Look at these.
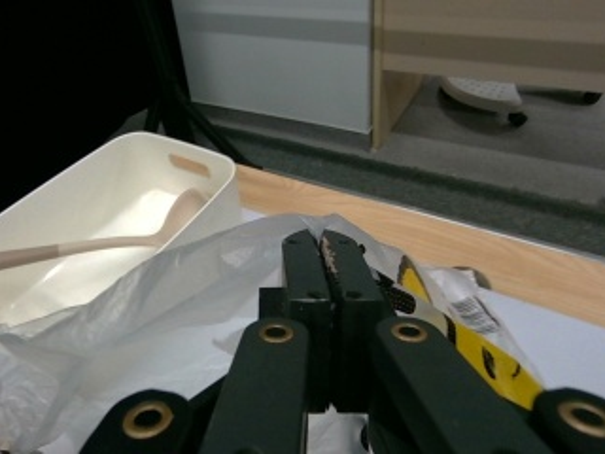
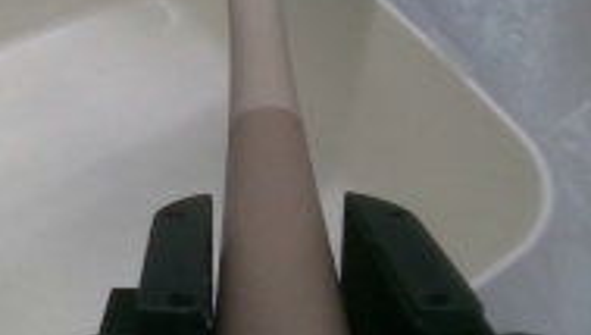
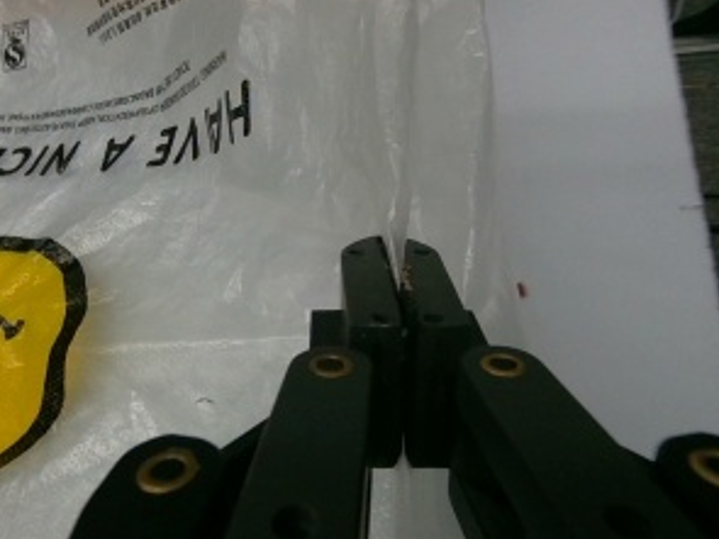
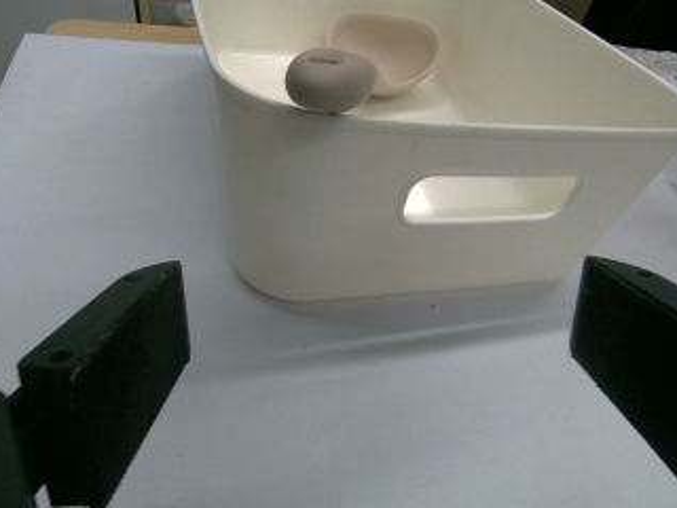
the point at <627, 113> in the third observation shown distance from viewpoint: 0.5 feet.
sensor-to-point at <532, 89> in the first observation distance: 6.0 feet.
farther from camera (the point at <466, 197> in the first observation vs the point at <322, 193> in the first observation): The point at <466, 197> in the first observation.
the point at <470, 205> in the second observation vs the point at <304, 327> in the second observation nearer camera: The point at <304, 327> in the second observation.
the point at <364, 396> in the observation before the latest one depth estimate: 0.2 feet.
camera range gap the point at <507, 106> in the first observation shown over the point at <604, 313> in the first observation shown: 4.0 feet.
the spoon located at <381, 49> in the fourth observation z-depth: 1.2 feet.
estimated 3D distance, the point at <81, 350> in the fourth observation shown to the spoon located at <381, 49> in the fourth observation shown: 1.1 feet.
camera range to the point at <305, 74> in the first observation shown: 5.1 feet.
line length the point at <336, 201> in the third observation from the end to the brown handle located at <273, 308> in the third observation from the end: 0.8 feet.
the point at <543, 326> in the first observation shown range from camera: 1.2 feet.
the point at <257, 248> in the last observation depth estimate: 0.6 feet.
